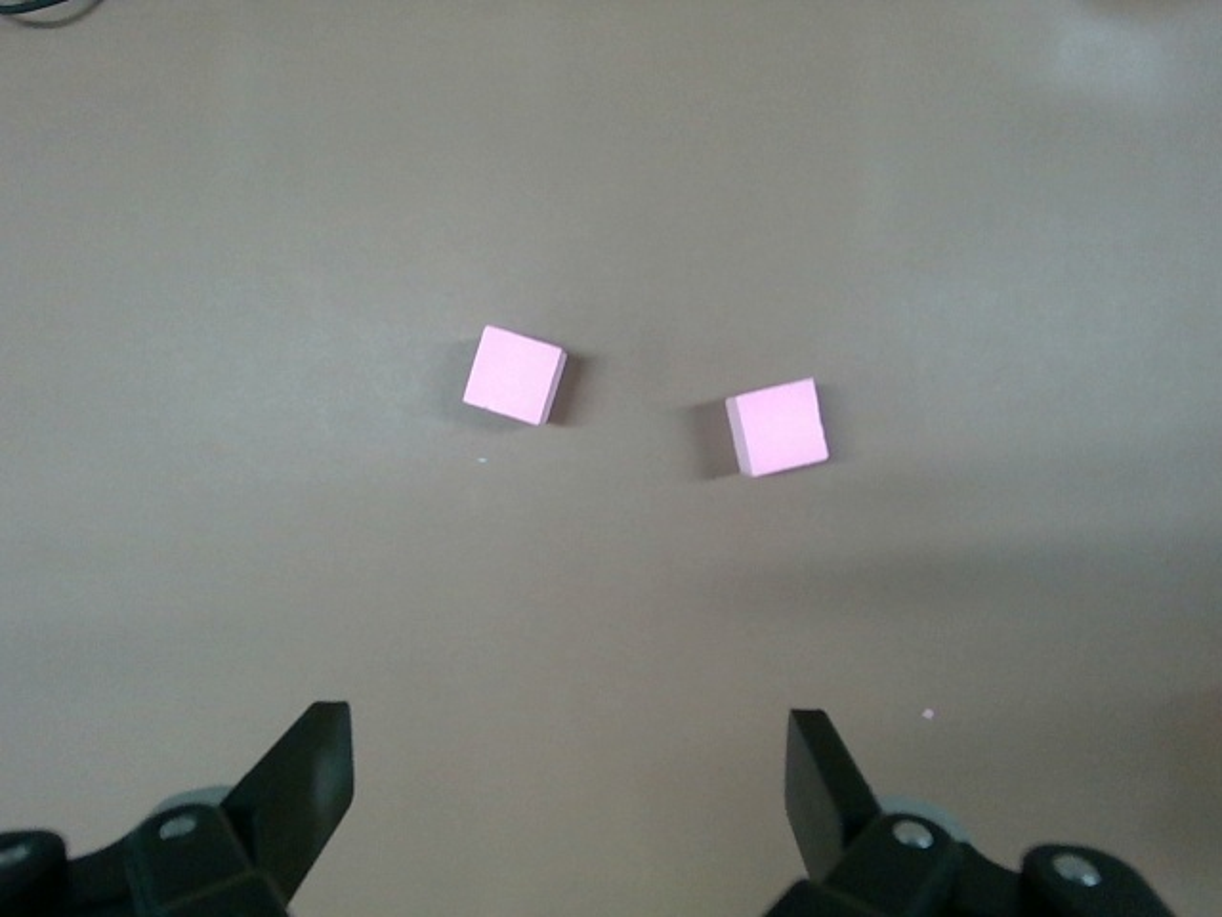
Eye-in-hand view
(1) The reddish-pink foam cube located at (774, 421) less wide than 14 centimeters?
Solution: yes
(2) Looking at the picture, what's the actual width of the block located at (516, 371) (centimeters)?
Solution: 6.4 centimeters
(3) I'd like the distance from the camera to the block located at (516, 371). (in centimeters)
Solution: 55.3 centimeters
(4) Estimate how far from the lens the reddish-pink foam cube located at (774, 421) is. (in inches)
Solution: 21.8 inches
